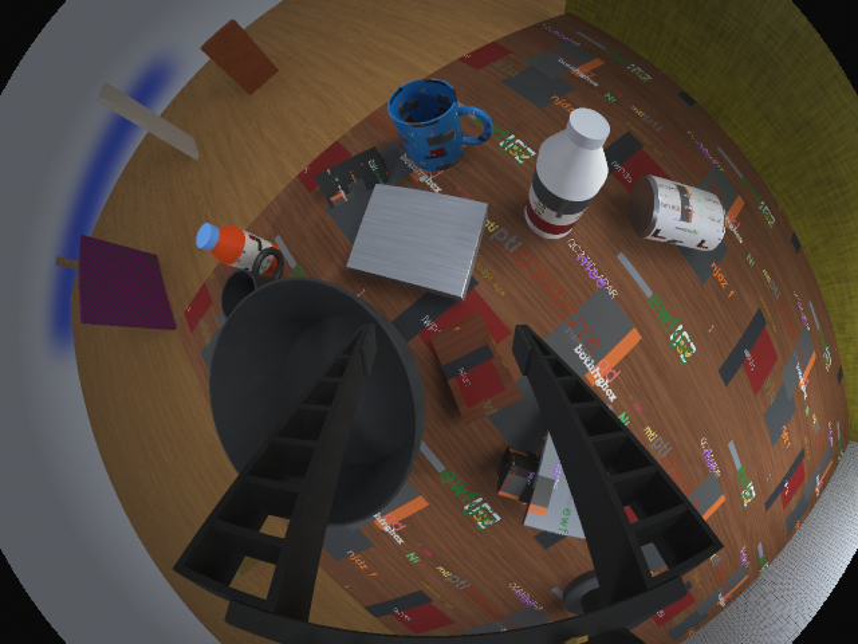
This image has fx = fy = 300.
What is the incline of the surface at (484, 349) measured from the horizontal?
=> 24 degrees.
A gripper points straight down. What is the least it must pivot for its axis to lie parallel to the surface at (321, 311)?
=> 18 degrees.
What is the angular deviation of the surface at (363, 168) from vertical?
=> 52 degrees.
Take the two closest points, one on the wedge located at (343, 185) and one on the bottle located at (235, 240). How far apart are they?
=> 0.095 m.
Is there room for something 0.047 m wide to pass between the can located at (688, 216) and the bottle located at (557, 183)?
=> Yes.
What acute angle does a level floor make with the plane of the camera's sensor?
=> 11 degrees.
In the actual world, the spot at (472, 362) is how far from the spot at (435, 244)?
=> 0.128 m.
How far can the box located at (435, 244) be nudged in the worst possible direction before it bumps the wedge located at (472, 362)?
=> 0.017 m.
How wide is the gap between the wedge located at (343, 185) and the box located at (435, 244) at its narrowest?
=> 0.017 m.
